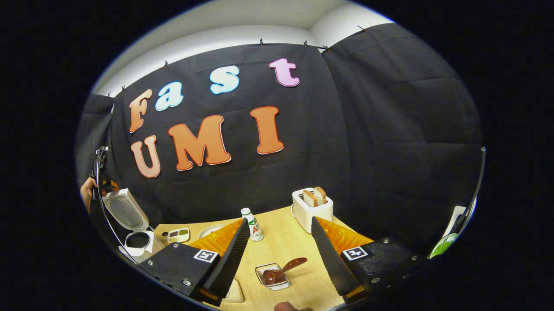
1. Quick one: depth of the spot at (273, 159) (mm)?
796 mm.
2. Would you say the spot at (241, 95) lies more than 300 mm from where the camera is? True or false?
True.
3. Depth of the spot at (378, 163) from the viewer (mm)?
683 mm.
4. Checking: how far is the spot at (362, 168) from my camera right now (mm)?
797 mm.
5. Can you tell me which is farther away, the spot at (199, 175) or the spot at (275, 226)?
The spot at (199, 175).
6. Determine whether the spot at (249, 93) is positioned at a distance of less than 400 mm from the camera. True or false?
False.
